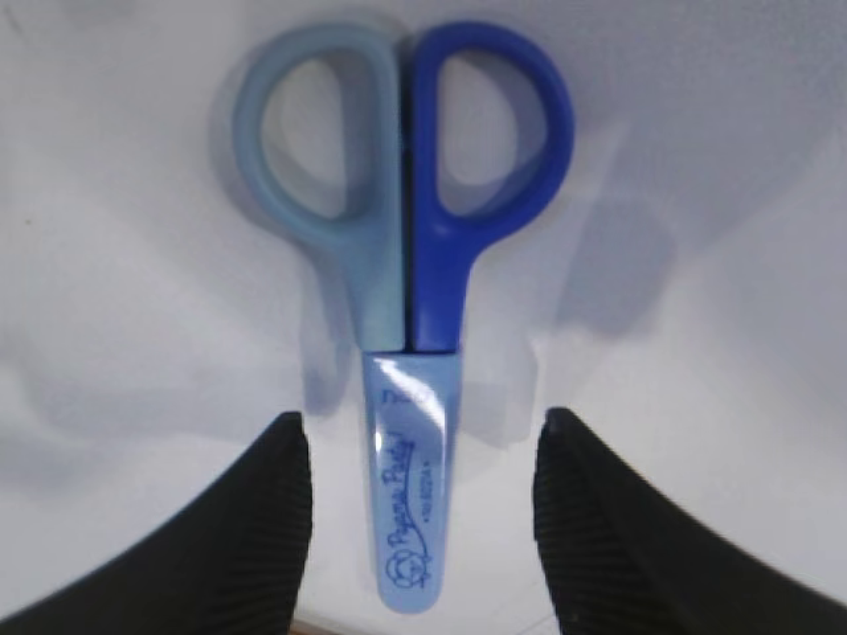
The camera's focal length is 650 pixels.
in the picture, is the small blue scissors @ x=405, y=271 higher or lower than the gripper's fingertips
higher
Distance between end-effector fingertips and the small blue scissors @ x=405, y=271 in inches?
1.2
